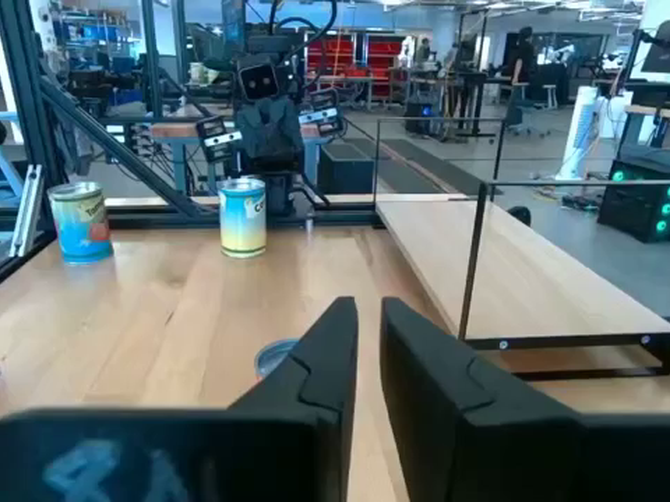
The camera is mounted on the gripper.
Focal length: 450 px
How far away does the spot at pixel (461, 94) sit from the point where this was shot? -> The depth is 4955mm.
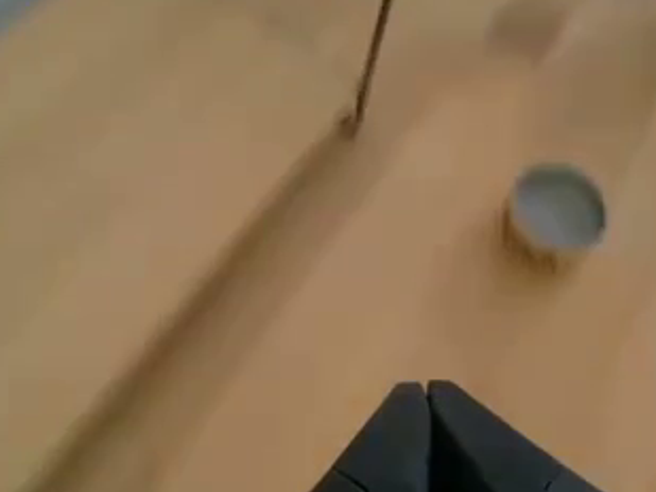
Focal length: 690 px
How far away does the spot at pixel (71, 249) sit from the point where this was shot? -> The depth is 364mm.
